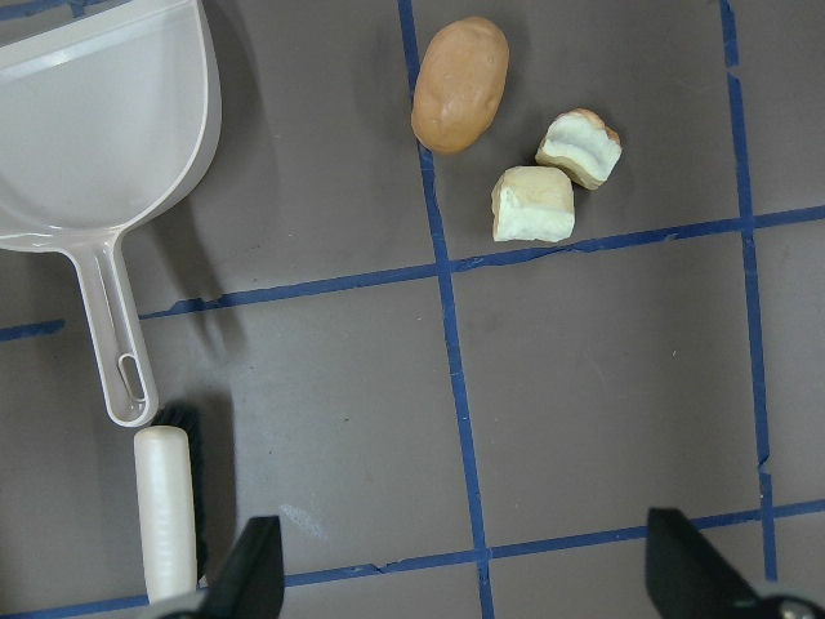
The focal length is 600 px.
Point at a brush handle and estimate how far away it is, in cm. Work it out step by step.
Location: (161, 445)
Endpoints: (139, 515), (192, 510)
Apparent span = sqrt((192 - 139)^2 + (515 - 510)^2) = 53 px
Actual span ≈ 3.7 cm
Depth = focal length * actual span / apparent span = 600 * 3.7 / 53 = 41.9 cm
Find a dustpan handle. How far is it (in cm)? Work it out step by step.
Location: (130, 392)
Endpoints: (94, 242), (140, 423)
Apparent span = sqrt((140 - 94)^2 + (423 - 242)^2) = 187 px
Actual span ≈ 12.6 cm
Depth = focal length * actual span / apparent span = 600 * 12.6 / 187 = 40.4 cm
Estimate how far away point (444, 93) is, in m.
0.394
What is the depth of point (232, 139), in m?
0.455
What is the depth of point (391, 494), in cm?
48.7
